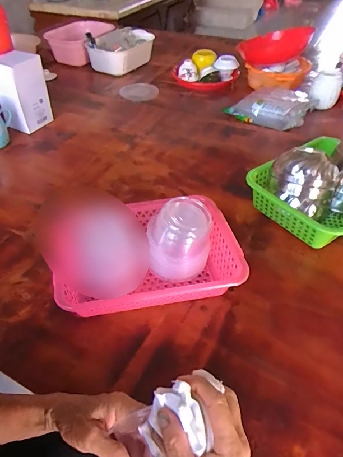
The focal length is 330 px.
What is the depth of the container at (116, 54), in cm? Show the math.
Endpoints: (85, 46), (152, 46)
Real size ~ 29.3 cm
Apparent size = 152 - 85 = 67 px
Distance from the camera = focal length * real size / apparent size = 330 * 29.3 / 67 = 144.3 cm
